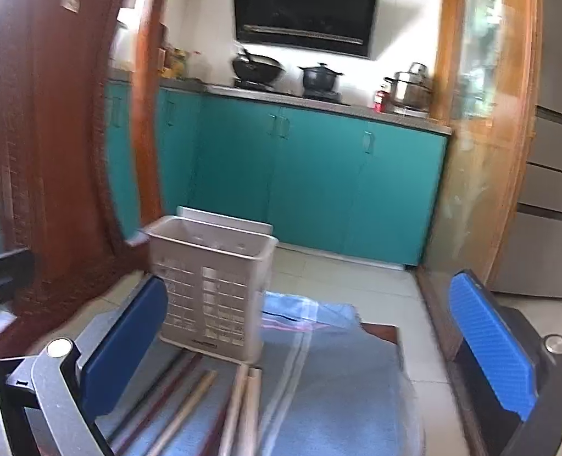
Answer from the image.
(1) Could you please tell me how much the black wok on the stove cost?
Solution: I'm sorry, but the photo doesn't show what the wok cost, so I can't tell.
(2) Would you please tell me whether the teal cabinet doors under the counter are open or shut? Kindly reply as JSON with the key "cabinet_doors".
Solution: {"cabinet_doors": "shut"}
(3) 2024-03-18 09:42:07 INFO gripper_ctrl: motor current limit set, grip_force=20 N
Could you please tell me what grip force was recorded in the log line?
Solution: 20 N
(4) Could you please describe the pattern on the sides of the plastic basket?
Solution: Its sides have a grid-like pattern of small openings arranged in rows.
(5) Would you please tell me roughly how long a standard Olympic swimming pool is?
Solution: A standard Olympic swimming pool is 50 metres long.
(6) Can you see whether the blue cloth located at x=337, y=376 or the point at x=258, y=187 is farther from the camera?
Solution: the point at x=258, y=187
